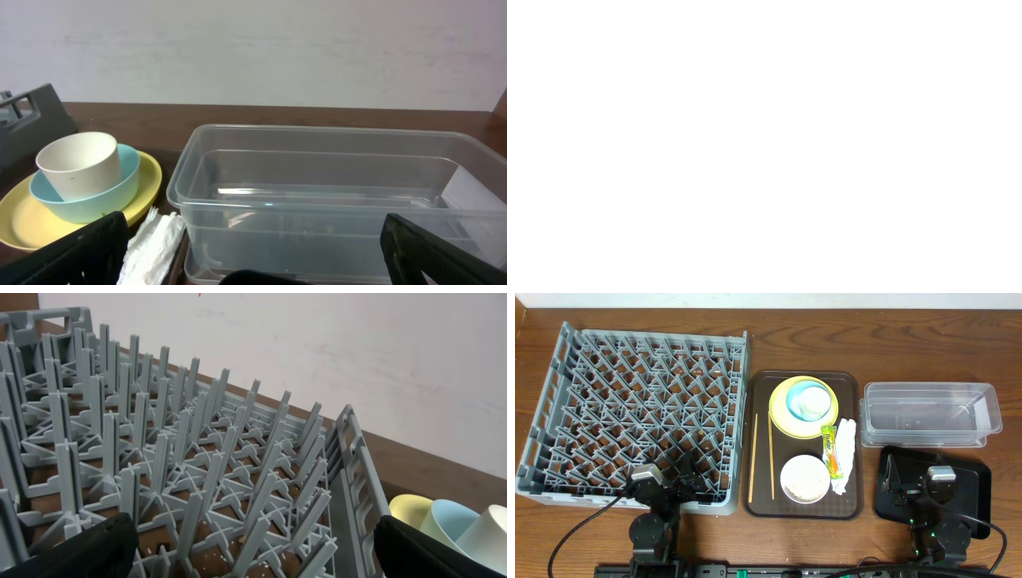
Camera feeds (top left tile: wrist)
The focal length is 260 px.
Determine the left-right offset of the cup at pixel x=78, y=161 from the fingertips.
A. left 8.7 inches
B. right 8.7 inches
A

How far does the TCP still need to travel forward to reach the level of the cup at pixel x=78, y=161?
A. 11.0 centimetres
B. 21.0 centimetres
B

